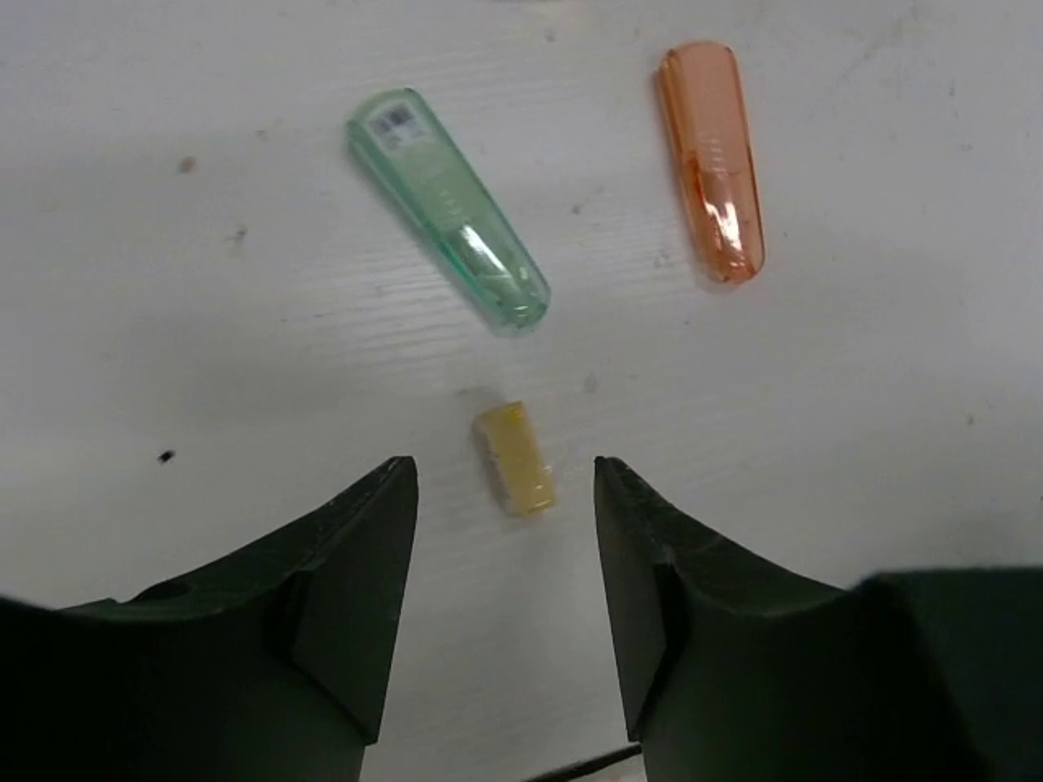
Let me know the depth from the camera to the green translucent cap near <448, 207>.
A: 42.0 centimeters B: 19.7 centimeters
B
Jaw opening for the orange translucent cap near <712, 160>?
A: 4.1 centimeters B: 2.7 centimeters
B
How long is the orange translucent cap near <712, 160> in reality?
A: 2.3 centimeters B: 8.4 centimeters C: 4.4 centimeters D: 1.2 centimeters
B
